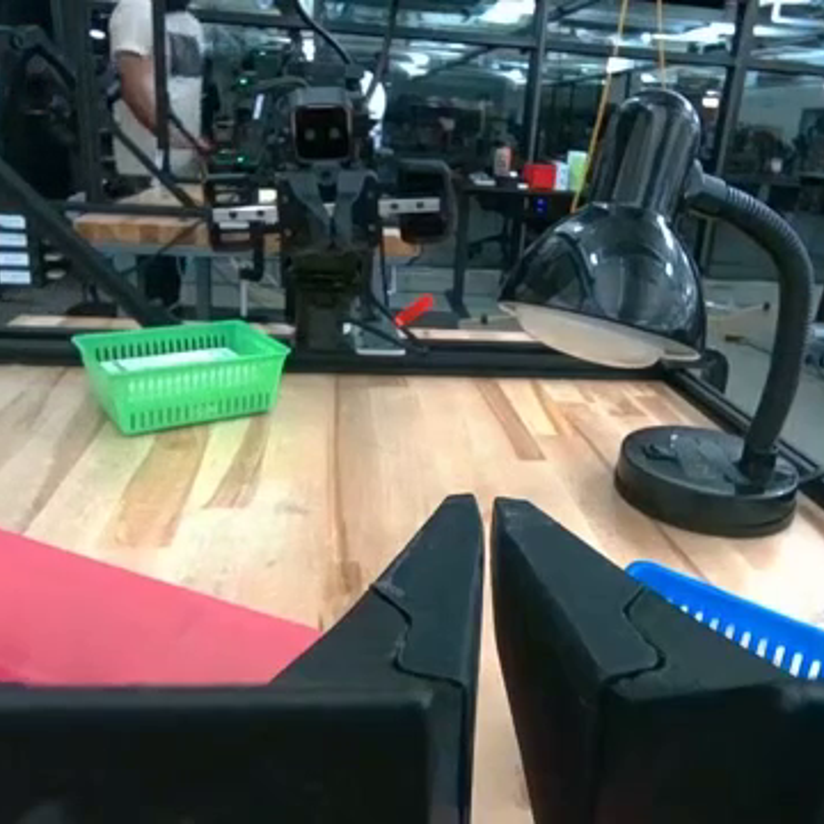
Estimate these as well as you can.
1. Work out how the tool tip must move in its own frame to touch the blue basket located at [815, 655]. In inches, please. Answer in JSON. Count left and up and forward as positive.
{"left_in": -5.9, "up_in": -5.8, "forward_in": 6.0}
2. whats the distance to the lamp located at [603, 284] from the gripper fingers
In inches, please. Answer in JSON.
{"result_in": 13.6}
